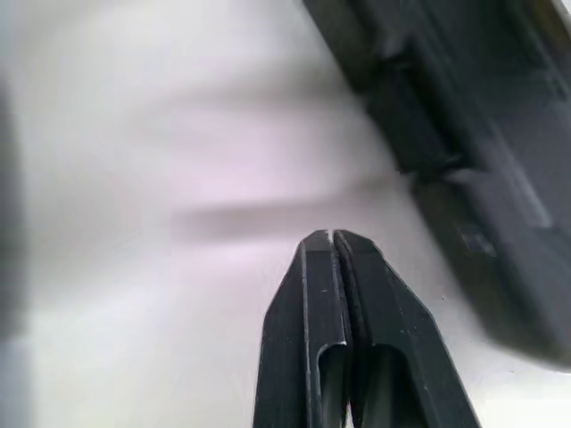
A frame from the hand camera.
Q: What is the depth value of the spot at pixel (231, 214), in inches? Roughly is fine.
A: 5
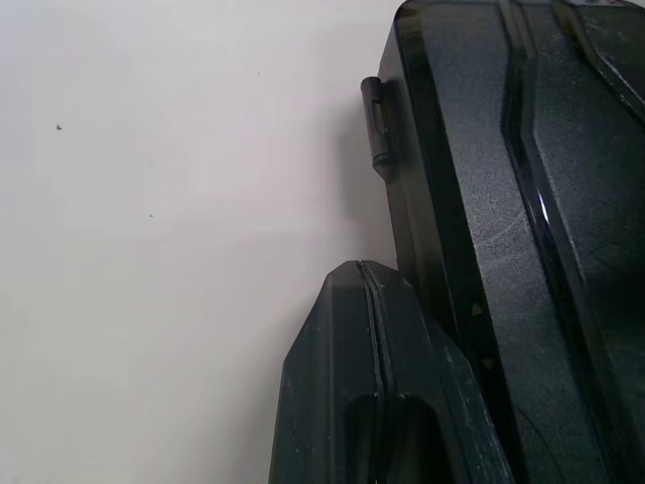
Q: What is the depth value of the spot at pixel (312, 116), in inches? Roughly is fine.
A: 5
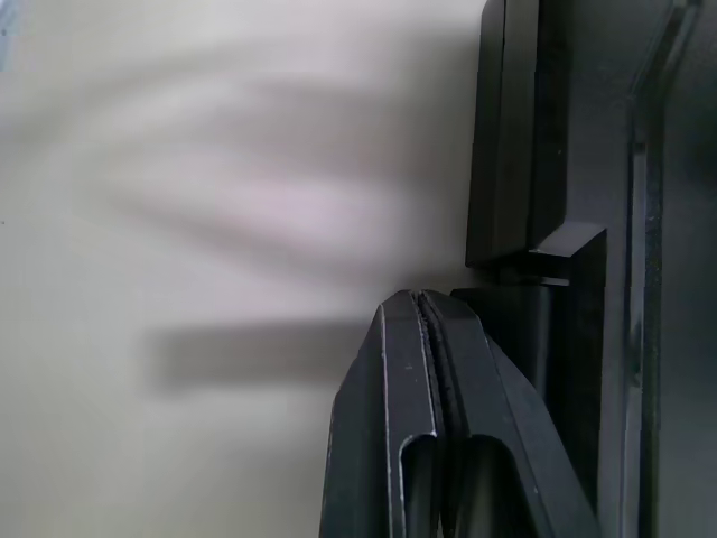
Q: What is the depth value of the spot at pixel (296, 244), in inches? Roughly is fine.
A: 4
